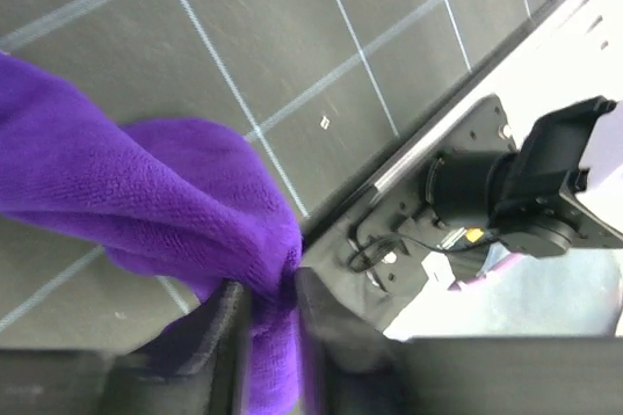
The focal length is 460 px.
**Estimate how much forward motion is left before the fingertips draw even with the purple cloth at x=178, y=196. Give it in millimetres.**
17 mm

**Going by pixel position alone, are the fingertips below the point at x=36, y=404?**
no

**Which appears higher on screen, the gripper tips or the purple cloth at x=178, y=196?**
the purple cloth at x=178, y=196

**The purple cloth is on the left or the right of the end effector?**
left

